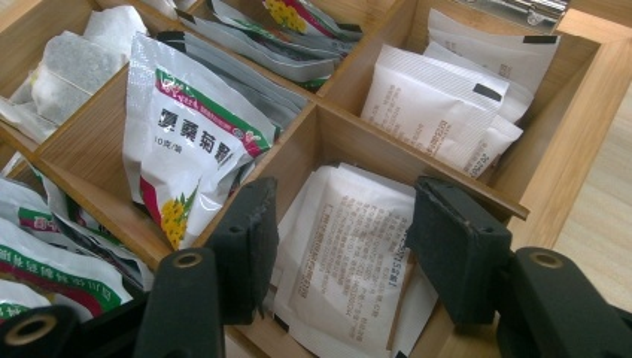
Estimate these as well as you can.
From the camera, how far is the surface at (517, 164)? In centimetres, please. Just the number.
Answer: 11.6
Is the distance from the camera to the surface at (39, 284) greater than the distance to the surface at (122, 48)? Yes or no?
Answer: no
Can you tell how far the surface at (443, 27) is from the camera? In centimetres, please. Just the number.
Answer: 13.3
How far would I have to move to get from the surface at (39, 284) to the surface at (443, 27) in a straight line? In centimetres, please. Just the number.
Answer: 17.3
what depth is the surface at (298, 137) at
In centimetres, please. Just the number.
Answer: 10.9
